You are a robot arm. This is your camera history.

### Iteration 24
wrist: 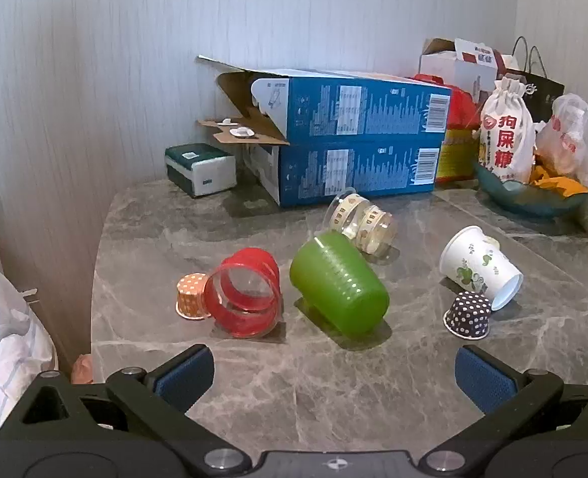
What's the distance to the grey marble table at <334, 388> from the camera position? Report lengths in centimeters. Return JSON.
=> {"value_cm": 27.7}
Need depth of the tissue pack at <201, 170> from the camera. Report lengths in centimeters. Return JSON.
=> {"value_cm": 60.0}

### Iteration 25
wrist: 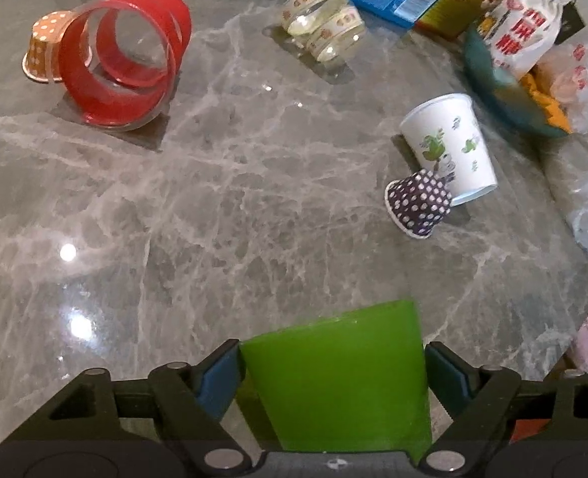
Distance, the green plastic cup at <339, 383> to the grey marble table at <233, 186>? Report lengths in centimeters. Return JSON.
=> {"value_cm": 12.8}
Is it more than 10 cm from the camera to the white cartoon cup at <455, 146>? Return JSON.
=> {"value": true}
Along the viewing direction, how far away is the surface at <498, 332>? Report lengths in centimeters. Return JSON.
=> {"value_cm": 26.2}

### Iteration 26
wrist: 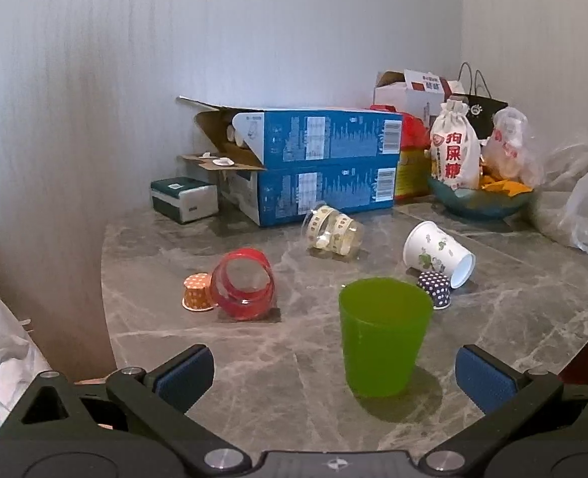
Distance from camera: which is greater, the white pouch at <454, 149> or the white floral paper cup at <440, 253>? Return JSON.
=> {"value": "white pouch"}
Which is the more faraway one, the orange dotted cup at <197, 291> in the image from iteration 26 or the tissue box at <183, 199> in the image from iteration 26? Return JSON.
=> {"value": "tissue box"}
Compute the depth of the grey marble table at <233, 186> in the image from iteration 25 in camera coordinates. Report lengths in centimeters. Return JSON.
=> {"value_cm": 20.5}
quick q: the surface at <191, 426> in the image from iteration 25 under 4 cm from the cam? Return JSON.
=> {"value": false}
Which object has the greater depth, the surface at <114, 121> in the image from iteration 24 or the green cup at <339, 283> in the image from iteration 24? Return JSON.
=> {"value": "surface at <114, 121> in the image from iteration 24"}
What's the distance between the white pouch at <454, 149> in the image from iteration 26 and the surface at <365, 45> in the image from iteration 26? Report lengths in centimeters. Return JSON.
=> {"value_cm": 44.3}
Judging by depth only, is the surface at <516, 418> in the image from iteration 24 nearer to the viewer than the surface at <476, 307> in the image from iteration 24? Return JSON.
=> {"value": true}
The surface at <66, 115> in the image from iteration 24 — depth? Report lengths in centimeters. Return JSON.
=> {"value_cm": 58.5}
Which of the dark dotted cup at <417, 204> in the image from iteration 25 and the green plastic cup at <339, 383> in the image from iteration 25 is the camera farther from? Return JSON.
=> {"value": "dark dotted cup"}
